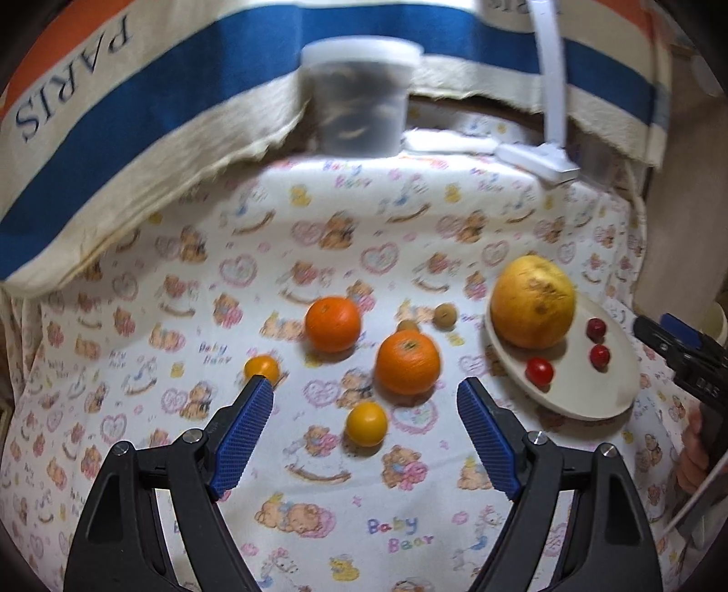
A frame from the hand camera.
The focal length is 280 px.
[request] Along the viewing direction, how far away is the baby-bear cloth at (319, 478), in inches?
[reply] I'd say 6.1 in.
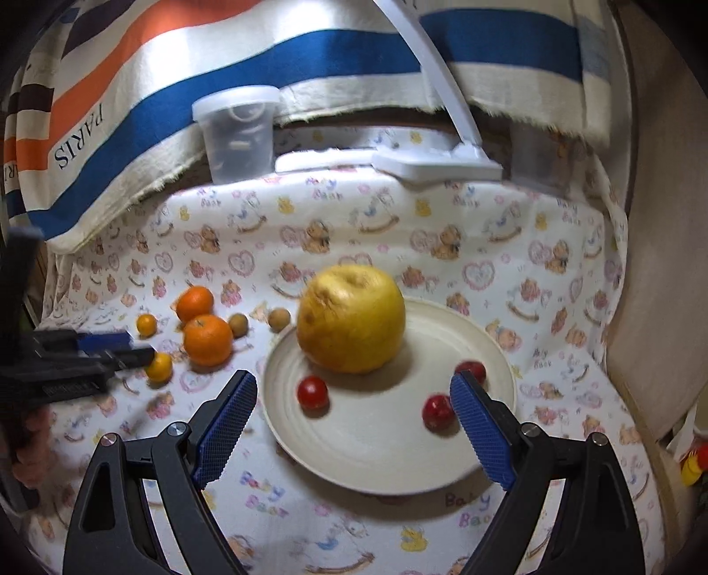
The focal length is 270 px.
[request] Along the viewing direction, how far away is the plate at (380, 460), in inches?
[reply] I'd say 6.0 in.
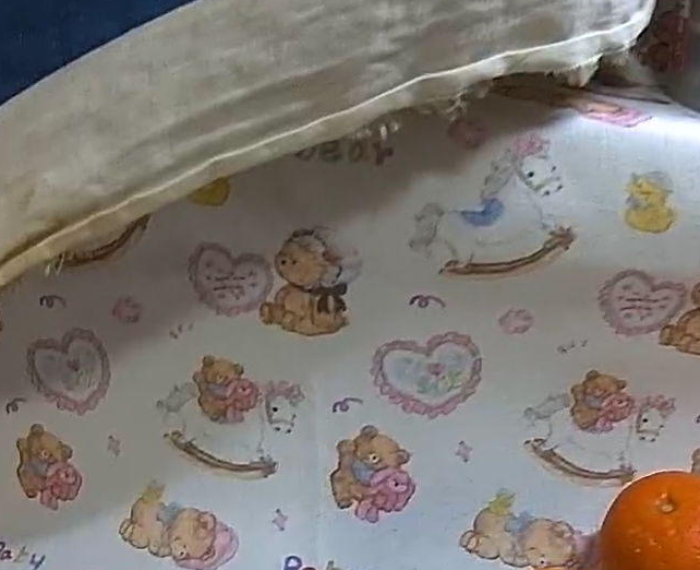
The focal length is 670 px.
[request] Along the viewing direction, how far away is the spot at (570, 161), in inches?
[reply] I'd say 7.3 in.
